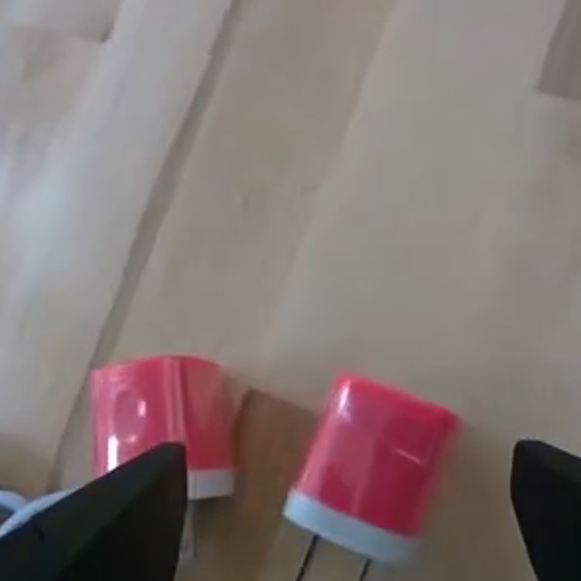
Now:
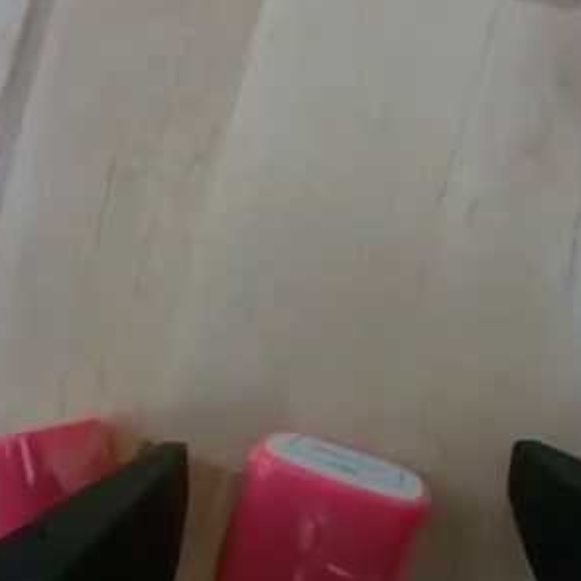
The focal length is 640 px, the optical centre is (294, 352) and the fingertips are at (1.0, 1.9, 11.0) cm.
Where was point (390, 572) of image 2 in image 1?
[433, 461]
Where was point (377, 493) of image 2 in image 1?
[427, 404]
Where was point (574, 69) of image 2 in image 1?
[578, 141]
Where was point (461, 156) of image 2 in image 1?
[496, 194]
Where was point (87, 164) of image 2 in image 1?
[229, 191]
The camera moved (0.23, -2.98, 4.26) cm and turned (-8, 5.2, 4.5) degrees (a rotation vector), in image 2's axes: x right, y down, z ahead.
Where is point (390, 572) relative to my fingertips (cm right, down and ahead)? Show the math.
In image 1: (433, 461)
Lens distortion: small
Corrected for the turn = (433, 461) rotated by (8, -5.2, -4.5) degrees = (376, 361)
Disparity in y = 361 - 572 = -211 px
Pixels from centre = 361 - 352 = 9 px
Depth = (focal length * move down - pixels from centre * move ahead) / disparity = (640 * (-2.98) - 9 * 4.26) / (-211) = (-1907.2 - 38.34) / (-211) = -1945.54 / (-211) = 9.2 cm
Right of the camera = (x - centre x) * depth / focal length = (390 - 294) * 9.2 / 640 = 1.4 cm
Down from the camera = (y - centre y) * depth / focal length = (572 - 352) * 9.2 / 640 = 3.2 cm
From the fingertips = (right, down, depth) - fingertips = (1.4, 3.2, 9.2) - (1.0, 1.9, 11.0) = (0.4, 1.3, -1.8) cm
Between the fingers? yes
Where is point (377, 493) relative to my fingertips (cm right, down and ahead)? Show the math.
In image 1: (427, 404)
Lens distortion: small
Corrected for the turn = (427, 404) rotated by (8, -5.2, -4.5) degrees = (367, 306)
Disparity in y = 306 - 493 = -187 px
Pixels from centre = 306 - 352 = -46 px
Depth = (focal length * move down - pixels from centre * move ahead) / disparity = (640 * (-2.98) - (-46) * 4.26) / (-187) = (-1907.2 - (-195.96)) / (-187) = -1711.24 / (-187) = 9.2 cm
Right of the camera = (x - centre x) * depth / focal length = (377 - 294) * 9.2 / 640 = 1.2 cm
Down from the camera = (y - centre y) * depth / focal length = (493 - 352) * 9.2 / 640 = 2.0 cm
From the fingertips = (right, down, depth) - fingertips = (1.2, 2.0, 9.2) - (1.0, 1.9, 11.0) = (0.2, 0.1, -1.8) cm
Between the fingers? yes
